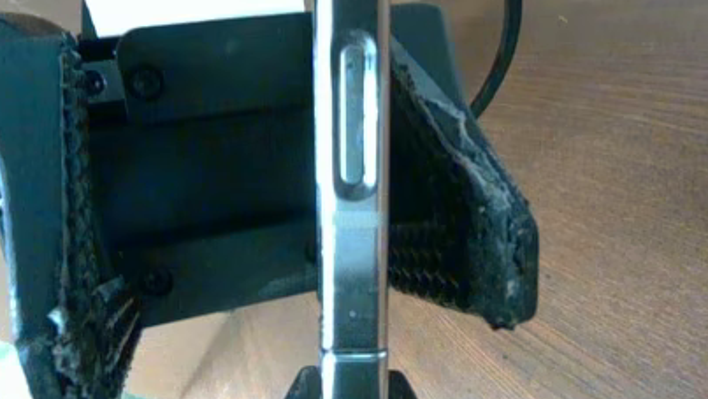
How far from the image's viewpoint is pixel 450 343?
1.336ft

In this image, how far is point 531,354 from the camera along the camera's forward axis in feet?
1.116

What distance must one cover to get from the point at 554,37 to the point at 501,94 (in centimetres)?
6.5

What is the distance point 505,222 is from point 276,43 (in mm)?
61

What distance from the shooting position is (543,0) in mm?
528

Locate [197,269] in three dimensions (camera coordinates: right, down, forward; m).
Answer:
(-0.035, 0.016, 0.129)

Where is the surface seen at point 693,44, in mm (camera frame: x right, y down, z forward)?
(212, -97, 347)

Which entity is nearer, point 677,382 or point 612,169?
point 677,382

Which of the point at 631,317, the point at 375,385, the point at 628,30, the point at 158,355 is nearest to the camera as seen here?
the point at 375,385

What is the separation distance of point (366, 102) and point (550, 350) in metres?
0.306

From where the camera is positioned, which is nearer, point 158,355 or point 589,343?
point 589,343

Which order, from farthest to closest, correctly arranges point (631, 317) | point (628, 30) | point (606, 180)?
point (628, 30), point (606, 180), point (631, 317)

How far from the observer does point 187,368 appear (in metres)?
0.856

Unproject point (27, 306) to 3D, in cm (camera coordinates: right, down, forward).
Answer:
(-4.9, 1.6, 8.7)

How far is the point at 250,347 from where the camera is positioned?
0.722m

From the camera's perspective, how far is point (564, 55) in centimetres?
45.8

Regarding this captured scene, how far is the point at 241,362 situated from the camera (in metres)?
0.724

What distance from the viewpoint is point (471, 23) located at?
638mm

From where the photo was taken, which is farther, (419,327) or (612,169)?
(419,327)

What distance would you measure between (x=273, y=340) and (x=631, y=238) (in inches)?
17.95

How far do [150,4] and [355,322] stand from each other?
165 mm

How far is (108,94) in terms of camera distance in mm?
119

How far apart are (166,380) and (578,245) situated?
2.288 feet
